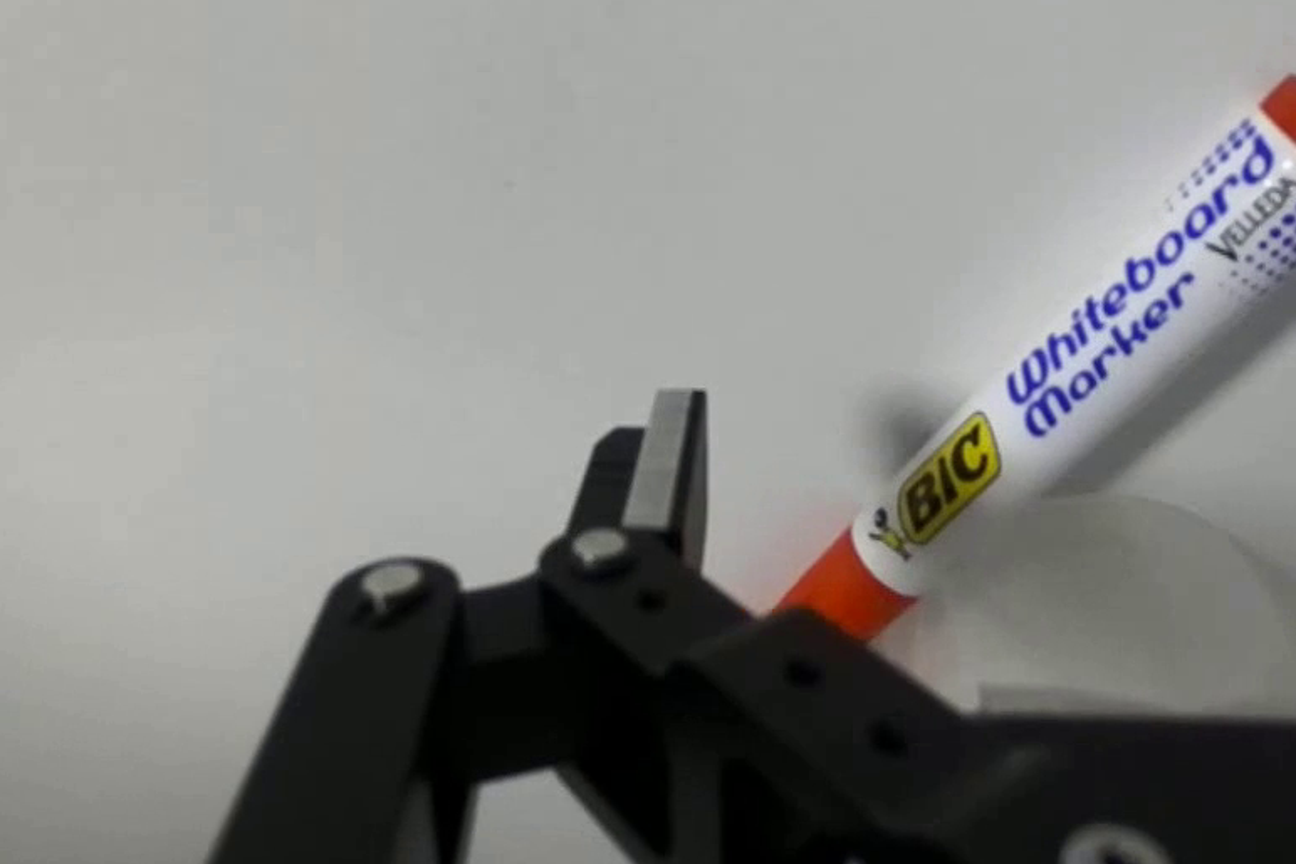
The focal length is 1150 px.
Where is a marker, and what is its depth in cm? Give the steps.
Location: (1283, 182)
Edges: (1041, 326), (1123, 420)
Size in pixels = √((1123 - 1041)² + (420 - 326)²) = 125 px
True size ≈ 1.8 cm
Distance = focal length · true size / size in pixels = 1150 · 1.8 / 125 = 16.6 cm
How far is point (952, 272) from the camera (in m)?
0.182
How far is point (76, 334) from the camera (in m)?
0.194
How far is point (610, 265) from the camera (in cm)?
18.3
